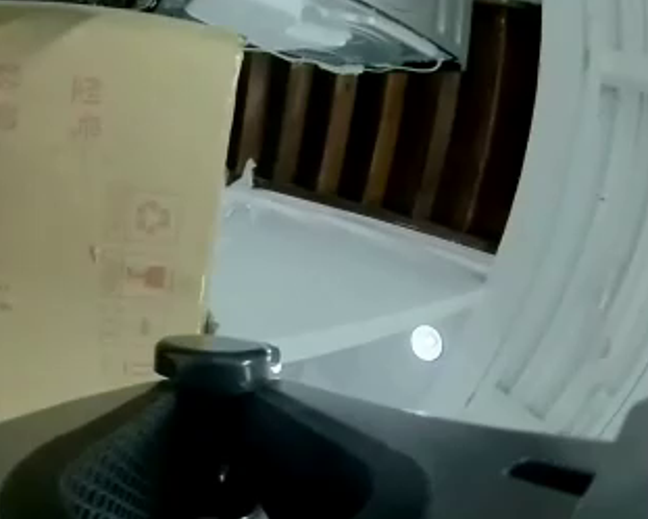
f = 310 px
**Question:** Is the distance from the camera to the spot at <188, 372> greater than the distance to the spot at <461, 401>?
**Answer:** no

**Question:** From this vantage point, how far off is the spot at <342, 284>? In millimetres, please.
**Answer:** Looks like 1215 mm.

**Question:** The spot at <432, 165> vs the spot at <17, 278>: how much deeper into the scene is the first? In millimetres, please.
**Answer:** I'd say 1519 mm.

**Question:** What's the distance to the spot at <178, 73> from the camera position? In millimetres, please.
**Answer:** I'd say 223 mm.

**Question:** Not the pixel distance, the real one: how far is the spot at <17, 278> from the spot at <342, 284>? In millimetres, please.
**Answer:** About 1077 mm, straight-line.

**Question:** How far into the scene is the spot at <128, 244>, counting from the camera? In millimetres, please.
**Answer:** It's 246 mm away.

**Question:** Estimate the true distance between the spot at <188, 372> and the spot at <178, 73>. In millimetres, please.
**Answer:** Around 254 mm.

